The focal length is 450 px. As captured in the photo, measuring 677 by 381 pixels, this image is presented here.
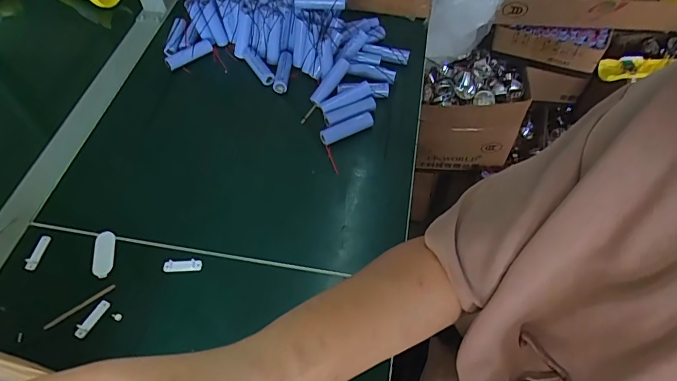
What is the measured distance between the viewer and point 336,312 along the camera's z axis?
10.85 inches

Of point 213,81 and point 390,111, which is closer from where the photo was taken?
point 390,111

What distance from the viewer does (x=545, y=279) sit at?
0.888ft

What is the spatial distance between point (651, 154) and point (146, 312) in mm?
412

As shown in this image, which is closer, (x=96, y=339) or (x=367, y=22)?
(x=96, y=339)

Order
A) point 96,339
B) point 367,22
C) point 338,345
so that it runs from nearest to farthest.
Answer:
point 338,345
point 96,339
point 367,22

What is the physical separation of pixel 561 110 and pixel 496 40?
458 millimetres

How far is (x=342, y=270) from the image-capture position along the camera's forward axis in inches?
17.30

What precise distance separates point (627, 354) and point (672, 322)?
0.030 meters

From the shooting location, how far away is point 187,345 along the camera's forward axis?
407 millimetres

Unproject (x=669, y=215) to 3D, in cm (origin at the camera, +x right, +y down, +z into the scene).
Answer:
(14.6, 1.1, 19.7)

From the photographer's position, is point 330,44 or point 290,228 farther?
point 330,44

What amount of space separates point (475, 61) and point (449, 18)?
0.188 metres

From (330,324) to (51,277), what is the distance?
1.086ft

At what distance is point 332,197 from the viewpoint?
481 millimetres

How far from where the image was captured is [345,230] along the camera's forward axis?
1.518 feet

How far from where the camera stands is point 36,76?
980mm

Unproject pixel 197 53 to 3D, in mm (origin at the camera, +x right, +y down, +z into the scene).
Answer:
(-195, -189, 617)

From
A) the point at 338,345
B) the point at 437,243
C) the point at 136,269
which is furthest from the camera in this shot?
the point at 136,269

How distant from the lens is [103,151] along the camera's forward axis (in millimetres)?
622

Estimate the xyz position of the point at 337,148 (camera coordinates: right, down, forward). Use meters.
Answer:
(-0.001, -0.049, 0.522)

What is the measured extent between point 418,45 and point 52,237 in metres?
0.489

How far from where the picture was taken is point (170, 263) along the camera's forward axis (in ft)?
1.459
